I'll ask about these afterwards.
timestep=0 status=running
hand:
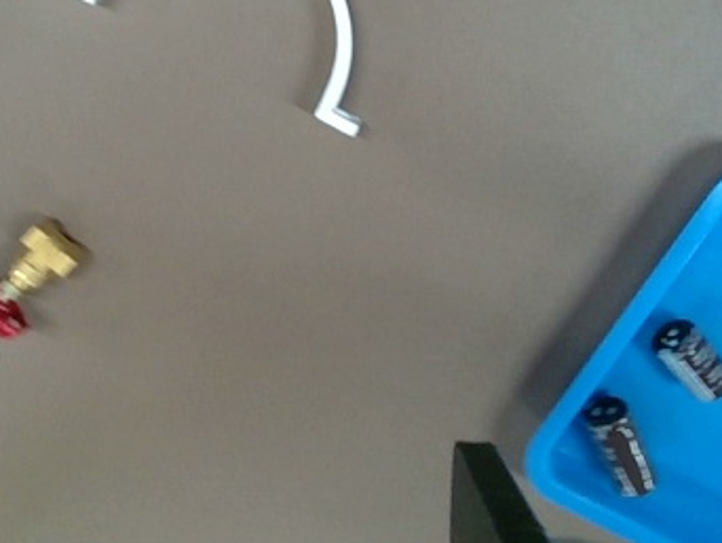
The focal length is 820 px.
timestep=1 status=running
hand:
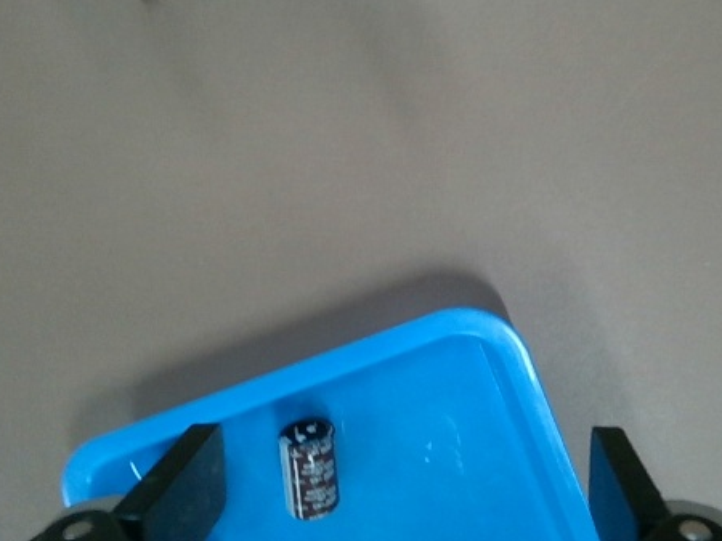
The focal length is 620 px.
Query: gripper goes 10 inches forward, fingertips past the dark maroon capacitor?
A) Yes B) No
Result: A
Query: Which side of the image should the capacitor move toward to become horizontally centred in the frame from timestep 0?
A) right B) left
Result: B
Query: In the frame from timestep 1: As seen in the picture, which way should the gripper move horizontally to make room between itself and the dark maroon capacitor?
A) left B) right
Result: B
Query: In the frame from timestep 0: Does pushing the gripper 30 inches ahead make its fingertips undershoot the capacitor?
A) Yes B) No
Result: B
